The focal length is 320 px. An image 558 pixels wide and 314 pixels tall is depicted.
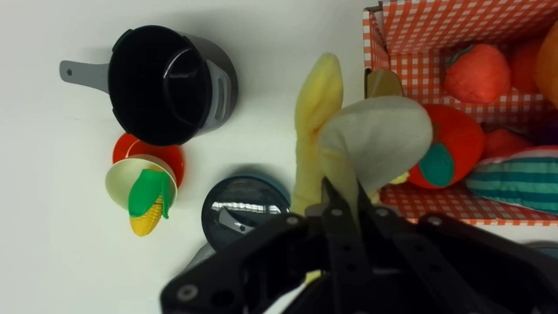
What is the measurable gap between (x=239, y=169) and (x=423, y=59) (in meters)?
0.244

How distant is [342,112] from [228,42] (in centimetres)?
25.8

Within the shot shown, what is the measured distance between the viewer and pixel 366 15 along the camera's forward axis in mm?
257

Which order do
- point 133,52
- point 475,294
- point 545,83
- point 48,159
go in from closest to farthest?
point 475,294 → point 545,83 → point 133,52 → point 48,159

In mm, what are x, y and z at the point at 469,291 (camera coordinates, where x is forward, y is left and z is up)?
(78, -46, -32)

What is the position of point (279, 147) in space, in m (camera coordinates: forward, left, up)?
(0.387, 0.001, 0.013)

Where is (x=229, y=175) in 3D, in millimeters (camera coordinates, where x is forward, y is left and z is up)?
(404, 65, -23)

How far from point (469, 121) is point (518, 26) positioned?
0.094 metres

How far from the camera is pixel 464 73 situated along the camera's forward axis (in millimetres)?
296

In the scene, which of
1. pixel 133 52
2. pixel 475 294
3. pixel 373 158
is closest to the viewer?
pixel 475 294

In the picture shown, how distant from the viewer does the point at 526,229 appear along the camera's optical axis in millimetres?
358

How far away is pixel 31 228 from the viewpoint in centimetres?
47.7

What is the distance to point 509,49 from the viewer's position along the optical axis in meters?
0.320

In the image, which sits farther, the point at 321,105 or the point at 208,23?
the point at 208,23

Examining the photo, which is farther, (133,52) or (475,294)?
(133,52)

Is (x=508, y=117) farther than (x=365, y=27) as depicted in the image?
Yes

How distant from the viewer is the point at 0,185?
471 millimetres

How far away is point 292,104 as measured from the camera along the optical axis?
0.375 meters

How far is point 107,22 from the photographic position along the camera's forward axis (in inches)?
15.53

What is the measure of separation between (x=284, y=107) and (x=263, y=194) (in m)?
0.105

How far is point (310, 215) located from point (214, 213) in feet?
0.863

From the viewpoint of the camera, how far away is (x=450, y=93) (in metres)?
0.319

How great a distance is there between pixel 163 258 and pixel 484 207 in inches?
15.47
